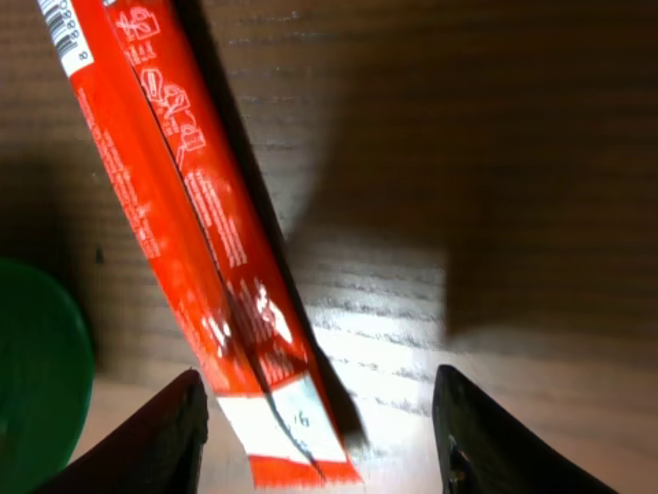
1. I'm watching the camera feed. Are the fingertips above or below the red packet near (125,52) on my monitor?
The fingertips appear below the red packet near (125,52) in the camera image.
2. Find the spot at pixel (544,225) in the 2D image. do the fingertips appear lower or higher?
The fingertips are lower in the 2D image.
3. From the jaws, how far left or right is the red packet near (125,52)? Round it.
Maybe 0.04 metres left.
